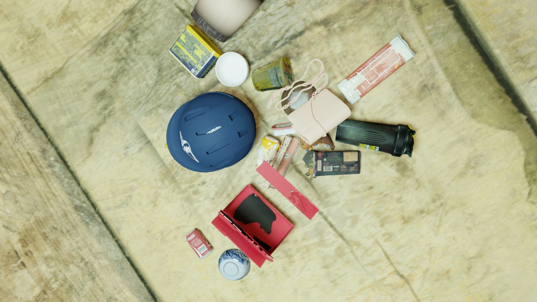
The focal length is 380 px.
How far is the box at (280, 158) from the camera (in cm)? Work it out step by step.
Edges: (293, 136), (267, 188)
Real size parallel to the image plane ≈ 18.2 cm
Size in the image = sqrt((293 - 267)^2 + (188 - 136)^2) = 58 px
Depth = focal length * real size / size in the image = 380 * 18.2 / 58 = 119.2 cm
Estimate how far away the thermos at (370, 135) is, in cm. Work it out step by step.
Edges: (335, 134), (414, 142)
Real size parallel to the image plane ≈ 23.2 cm
Size in the image = sqrt((414 - 335)^2 + (142 - 134)^2) = 79 px
Depth = focal length * real size / size in the image = 380 * 23.2 / 79 = 111.6 cm
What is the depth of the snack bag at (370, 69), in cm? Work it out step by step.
Edges: (344, 96), (407, 44)
Real size parallel to the image plane ≈ 23.9 cm
Size in the image = sqrt((407 - 344)^2 + (96 - 44)^2) = 82 px
Depth = focal length * real size / size in the image = 380 * 23.9 / 82 = 110.8 cm
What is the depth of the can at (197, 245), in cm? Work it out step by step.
Edges: (189, 232), (207, 255)
Real size parallel to the image plane ≈ 9.9 cm
Size in the image = sqrt((207 - 189)^2 + (255 - 232)^2) = 29 px
Depth = focal length * real size / size in the image = 380 * 9.9 / 29 = 129.7 cm
